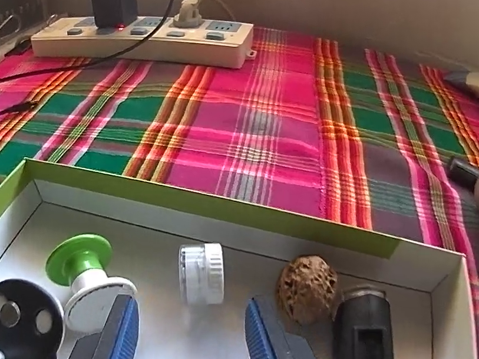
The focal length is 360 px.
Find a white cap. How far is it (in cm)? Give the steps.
Position in the image: (198, 262)
Edge pixels: (201, 245), (201, 304)
Apparent size = 304 - 245 = 59 px
Real size ≈ 2.6 cm
Distance from the camera = focal length · real size / apparent size = 360 · 2.6 / 59 = 15.9 cm
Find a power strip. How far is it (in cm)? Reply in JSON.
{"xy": [215, 44], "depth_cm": 31.8}
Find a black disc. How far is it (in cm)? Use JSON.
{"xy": [22, 315], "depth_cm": 13.8}
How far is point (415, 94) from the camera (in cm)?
31.0
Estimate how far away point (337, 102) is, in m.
0.291
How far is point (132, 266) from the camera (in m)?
0.182
